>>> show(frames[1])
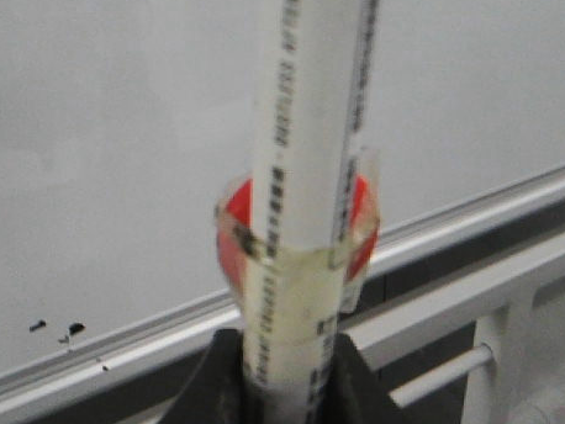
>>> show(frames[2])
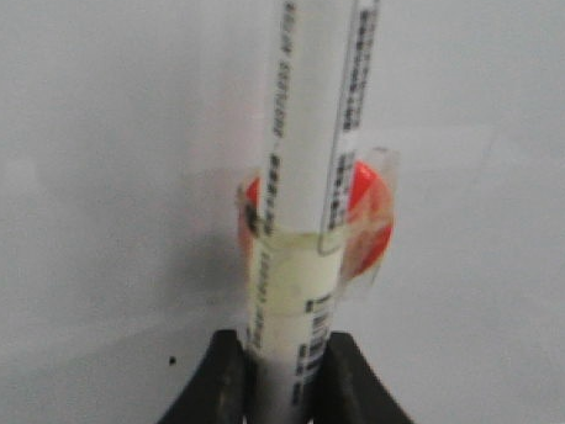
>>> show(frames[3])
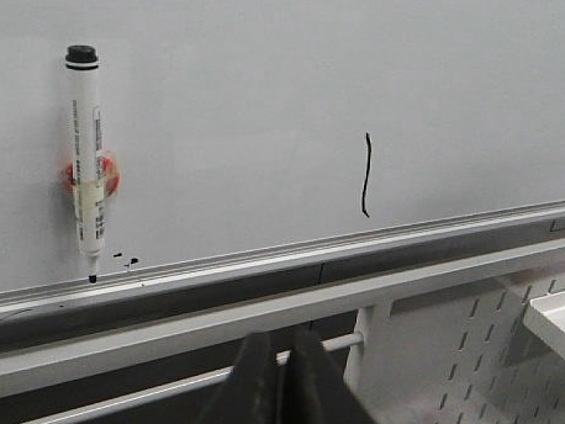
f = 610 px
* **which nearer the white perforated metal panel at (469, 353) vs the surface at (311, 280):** The surface at (311, 280)
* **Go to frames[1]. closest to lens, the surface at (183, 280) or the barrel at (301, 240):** The barrel at (301, 240)
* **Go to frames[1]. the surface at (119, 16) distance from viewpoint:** 16.2cm
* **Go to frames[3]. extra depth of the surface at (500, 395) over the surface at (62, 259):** 38.7cm
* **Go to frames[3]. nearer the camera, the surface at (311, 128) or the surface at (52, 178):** The surface at (52, 178)
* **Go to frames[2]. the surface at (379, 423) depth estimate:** 8.3cm
